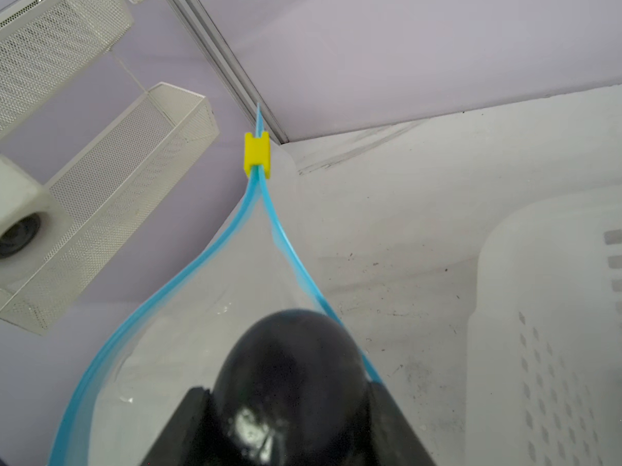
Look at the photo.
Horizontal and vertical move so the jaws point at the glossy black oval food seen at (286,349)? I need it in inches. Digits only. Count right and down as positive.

(0.1, -0.9)

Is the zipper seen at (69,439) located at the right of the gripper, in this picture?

no

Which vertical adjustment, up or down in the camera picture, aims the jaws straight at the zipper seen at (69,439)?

down

